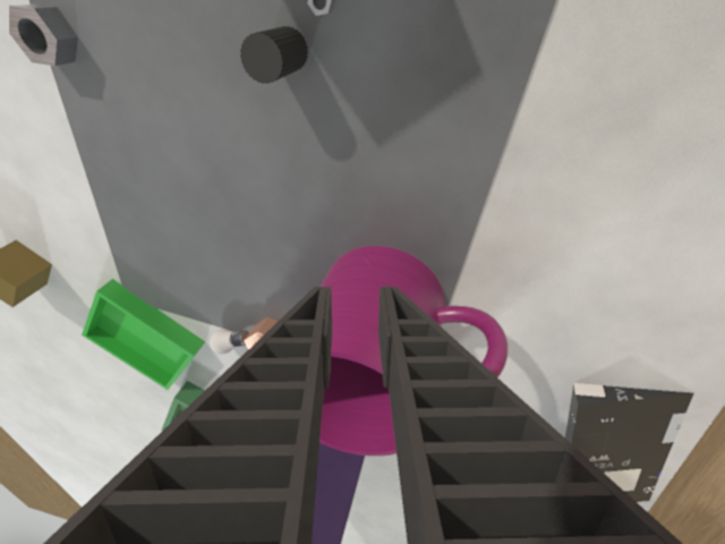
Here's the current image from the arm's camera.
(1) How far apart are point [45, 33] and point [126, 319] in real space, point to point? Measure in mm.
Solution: 225 millimetres
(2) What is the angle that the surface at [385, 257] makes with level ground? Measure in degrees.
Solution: 90°
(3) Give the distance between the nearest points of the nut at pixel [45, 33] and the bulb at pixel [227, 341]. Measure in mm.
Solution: 194 millimetres
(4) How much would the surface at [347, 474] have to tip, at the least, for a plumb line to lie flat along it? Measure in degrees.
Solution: 0°
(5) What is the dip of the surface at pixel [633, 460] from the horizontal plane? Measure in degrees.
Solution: 15°
